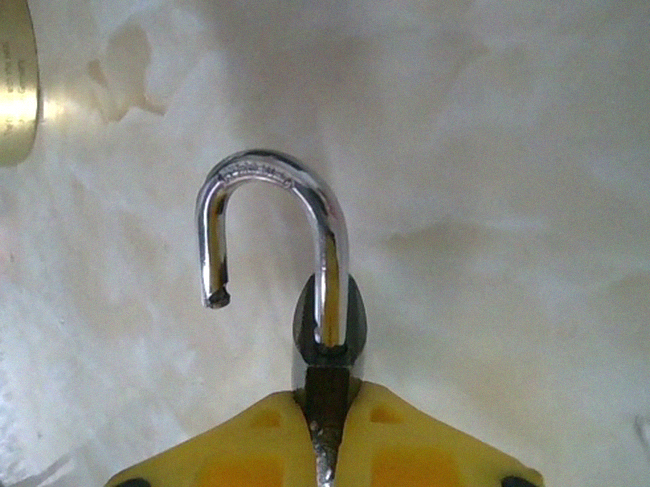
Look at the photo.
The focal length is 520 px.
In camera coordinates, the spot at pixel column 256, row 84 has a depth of 118 millimetres.
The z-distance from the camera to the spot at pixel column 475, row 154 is 88 millimetres.
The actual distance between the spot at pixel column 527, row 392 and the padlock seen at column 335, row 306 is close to 37 millimetres.
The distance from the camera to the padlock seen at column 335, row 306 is 85 millimetres.
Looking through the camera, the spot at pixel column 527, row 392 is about 91 millimetres away.
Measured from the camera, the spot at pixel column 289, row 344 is 131 millimetres away.
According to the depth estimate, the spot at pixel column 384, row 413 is 83 millimetres from the camera.
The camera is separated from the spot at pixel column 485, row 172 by 87 millimetres.
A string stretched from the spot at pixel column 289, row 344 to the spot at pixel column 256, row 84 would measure 64 millimetres.
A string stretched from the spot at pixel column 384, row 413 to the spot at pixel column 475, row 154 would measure 45 millimetres.
